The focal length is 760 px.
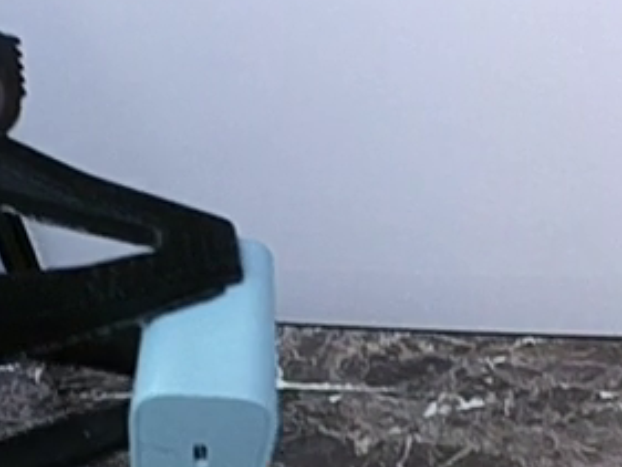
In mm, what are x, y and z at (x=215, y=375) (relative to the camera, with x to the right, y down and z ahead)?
(-17, 26, 138)

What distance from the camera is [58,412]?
0.620m

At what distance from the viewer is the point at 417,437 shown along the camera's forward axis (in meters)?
0.502

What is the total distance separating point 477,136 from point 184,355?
0.462 m

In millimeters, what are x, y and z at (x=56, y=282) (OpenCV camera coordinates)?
(-46, 9, 133)

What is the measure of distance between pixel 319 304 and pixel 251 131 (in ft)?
0.559

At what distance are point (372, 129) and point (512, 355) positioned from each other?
0.674 ft

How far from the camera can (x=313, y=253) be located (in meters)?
0.680

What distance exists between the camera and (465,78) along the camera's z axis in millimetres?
550

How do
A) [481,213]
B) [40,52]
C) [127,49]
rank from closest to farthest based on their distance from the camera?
[481,213] < [127,49] < [40,52]

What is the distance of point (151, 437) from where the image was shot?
0.141 metres

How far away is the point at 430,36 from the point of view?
0.549 meters

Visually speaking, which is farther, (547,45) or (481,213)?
(481,213)

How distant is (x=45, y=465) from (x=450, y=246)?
19.23 inches

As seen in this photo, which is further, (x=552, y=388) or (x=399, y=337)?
(x=399, y=337)

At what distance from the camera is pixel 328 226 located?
65.8 cm

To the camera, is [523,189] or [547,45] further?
[523,189]

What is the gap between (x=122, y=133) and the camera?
0.713m

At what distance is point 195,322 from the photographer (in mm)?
147

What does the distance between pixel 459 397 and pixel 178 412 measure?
1.396 feet

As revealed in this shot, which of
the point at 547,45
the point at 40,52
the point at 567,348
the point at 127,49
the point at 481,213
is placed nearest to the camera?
the point at 547,45

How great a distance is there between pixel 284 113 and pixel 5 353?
51.8 cm

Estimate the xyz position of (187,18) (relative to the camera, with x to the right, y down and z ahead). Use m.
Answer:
(-0.102, -0.184, 0.627)
